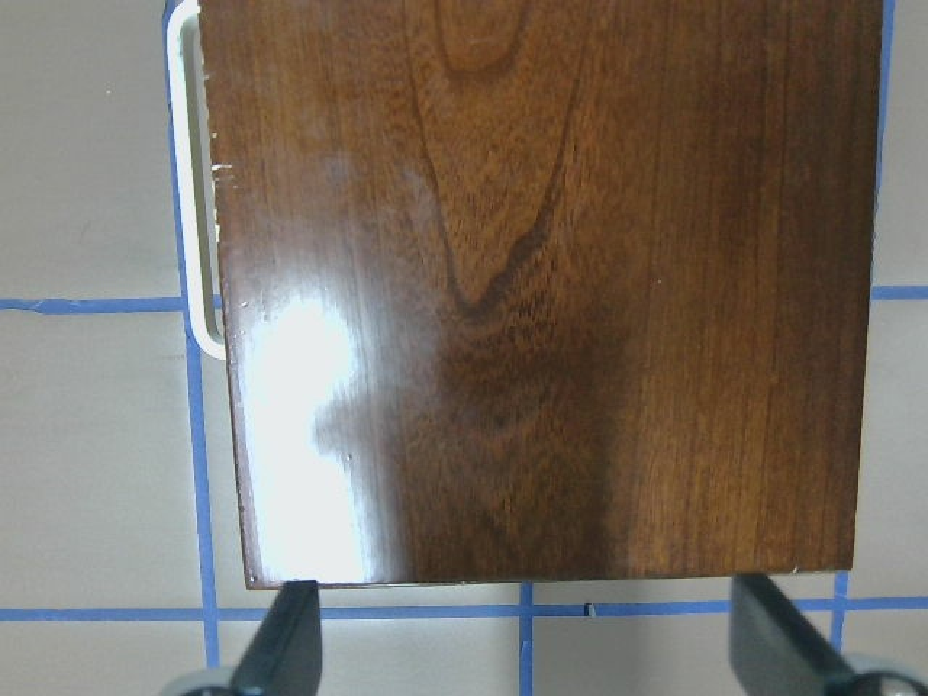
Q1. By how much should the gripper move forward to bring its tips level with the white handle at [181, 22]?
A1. 16.5 cm

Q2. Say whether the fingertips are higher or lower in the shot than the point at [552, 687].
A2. higher

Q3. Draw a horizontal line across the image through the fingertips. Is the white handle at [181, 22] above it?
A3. yes

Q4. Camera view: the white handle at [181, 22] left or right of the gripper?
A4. left

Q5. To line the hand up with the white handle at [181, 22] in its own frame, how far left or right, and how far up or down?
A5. 14.3 cm to the left; 18.9 cm up

